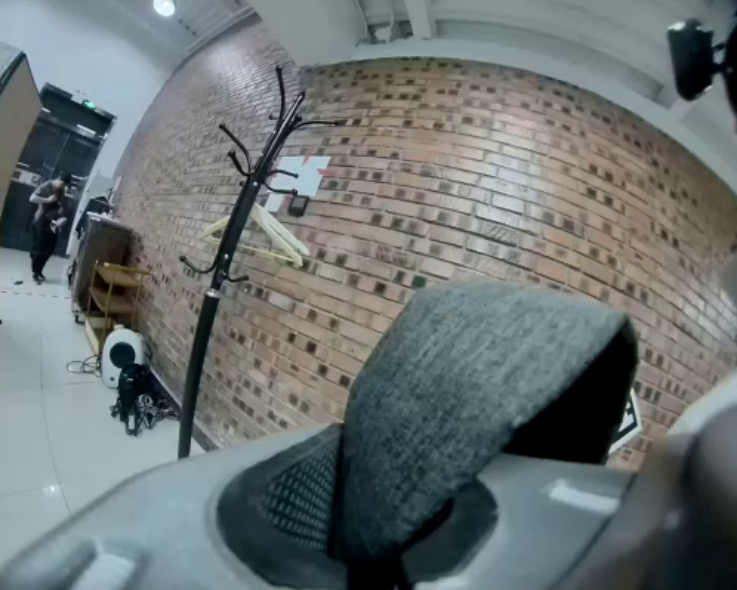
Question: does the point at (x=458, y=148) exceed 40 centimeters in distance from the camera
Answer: Yes.

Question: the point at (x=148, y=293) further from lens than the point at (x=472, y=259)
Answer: Yes.

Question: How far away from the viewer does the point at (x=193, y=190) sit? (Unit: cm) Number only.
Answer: 128.2

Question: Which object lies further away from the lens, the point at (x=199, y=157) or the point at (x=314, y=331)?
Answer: point at (x=199, y=157)

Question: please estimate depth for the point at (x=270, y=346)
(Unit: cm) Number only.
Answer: 87.7

